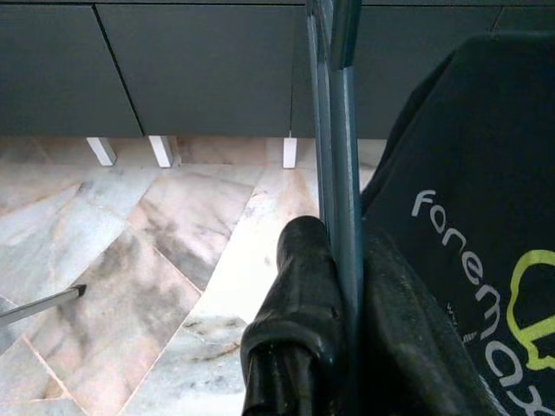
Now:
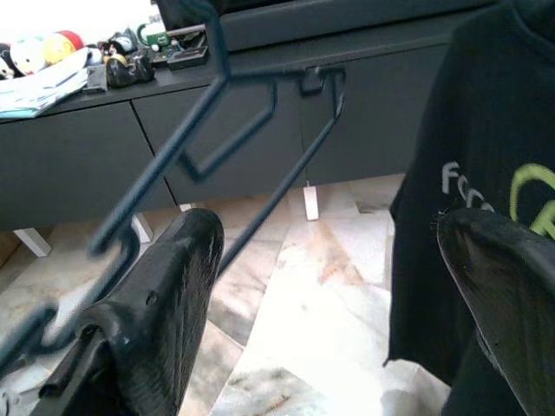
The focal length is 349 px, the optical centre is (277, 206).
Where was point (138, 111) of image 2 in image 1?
[103, 21]
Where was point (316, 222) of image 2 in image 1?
[292, 171]
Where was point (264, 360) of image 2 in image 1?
[221, 307]
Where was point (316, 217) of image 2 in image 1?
[292, 165]
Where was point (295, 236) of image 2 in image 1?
[268, 183]
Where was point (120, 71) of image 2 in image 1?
out of view
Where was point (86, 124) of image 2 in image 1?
[36, 26]
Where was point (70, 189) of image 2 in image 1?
[18, 100]
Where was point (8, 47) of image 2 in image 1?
out of view
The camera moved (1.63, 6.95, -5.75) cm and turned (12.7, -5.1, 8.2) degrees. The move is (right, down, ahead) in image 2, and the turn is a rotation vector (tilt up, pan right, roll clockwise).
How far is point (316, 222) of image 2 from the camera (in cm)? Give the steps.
Match in image 1: (292, 171)
Lens distortion: small
With the camera's turn undone = (292, 171) rotated by (-12.7, 5.1, -8.2) degrees = (324, 244)
Disparity in y = 244 - 222 = 22 px
Pixels from centre = 244 - 206 = 38 px
Depth = (focal length * move down - pixels from centre * move ahead) / disparity = (349 * 6.95 - 38 * (-5.75)) / 22 = (2425.55 - (-218.5)) / 22 = 2644.05 / 22 = 120.2 cm
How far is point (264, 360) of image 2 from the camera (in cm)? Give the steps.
Match in image 1: (221, 307)
Lens distortion: small
With the camera's turn undone = (221, 307) rotated by (-12.7, 5.1, -8.2) degrees = (271, 402)
Disparity in y = 402 - 360 = 42 px
Pixels from centre = 402 - 206 = 196 px
Depth = (focal length * move down - pixels from centre * move ahead) / disparity = (349 * 6.95 - 196 * (-5.75)) / 42 = (2425.55 - (-1127)) / 42 = 3552.55 / 42 = 84.6 cm
